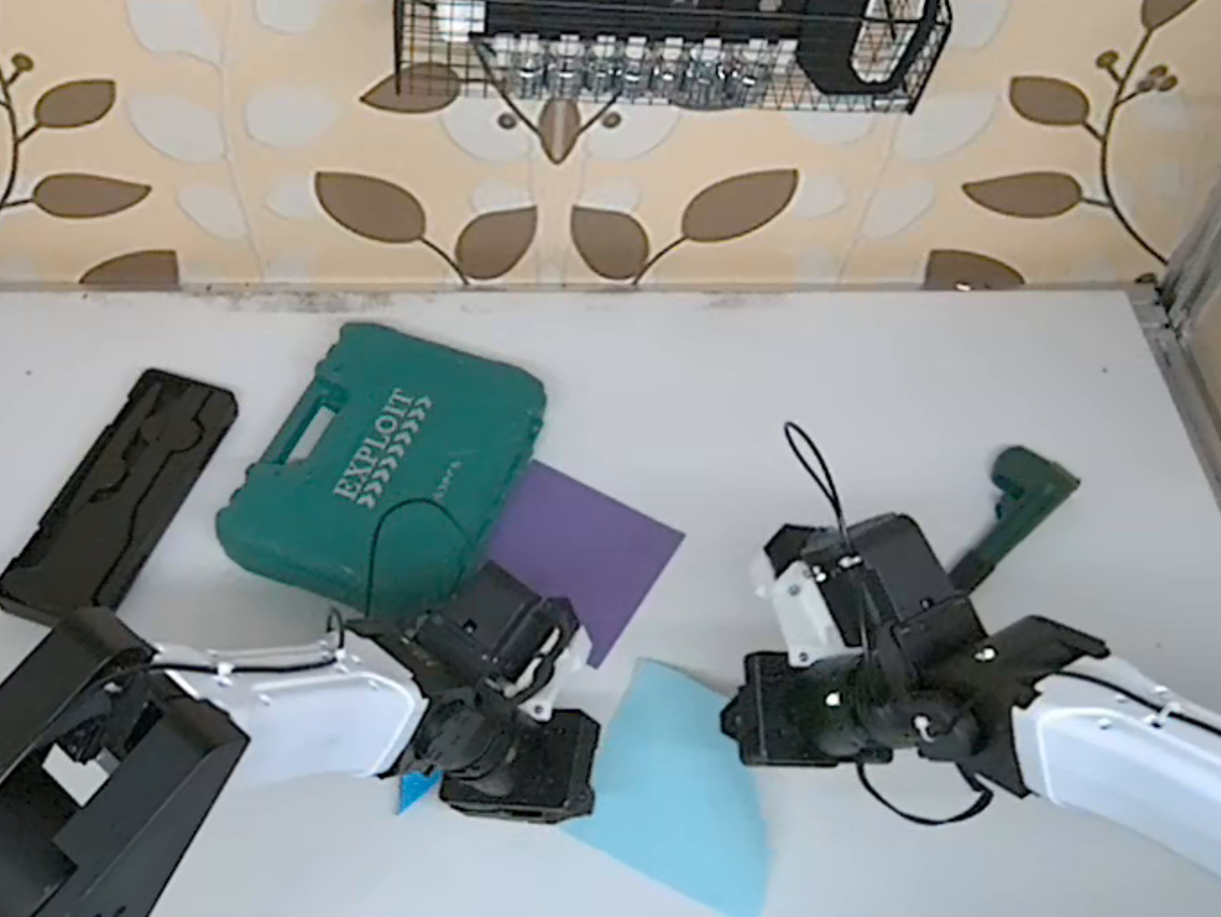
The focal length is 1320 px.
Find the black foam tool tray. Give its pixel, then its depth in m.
(93, 545), 1.037 m
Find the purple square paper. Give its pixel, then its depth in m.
(564, 538), 1.095 m
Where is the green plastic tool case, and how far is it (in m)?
(389, 480), 1.029 m
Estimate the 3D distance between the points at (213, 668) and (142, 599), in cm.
48.7
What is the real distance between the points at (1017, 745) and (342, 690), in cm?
32.0
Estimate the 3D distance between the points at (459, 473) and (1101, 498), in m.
0.528
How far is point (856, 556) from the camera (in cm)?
70.0
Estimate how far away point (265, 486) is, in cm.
103.9
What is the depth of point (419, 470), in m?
1.040
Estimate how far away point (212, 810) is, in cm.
52.0
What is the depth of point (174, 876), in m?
0.525
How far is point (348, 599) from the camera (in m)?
0.993
